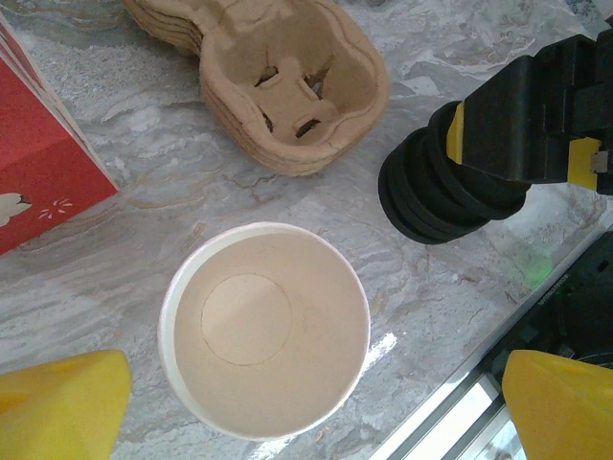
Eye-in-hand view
If a printer prints this photo starting from its bottom edge, which of the cup carrier at (287, 86) or the paper cup at (263, 326) gets printed first?
A. the cup carrier
B. the paper cup
B
If you swept your eyes down from the top edge of the picture, which of the cup carrier at (287, 86) or the paper cup at (263, 326) would you come to first?
A. the paper cup
B. the cup carrier
B
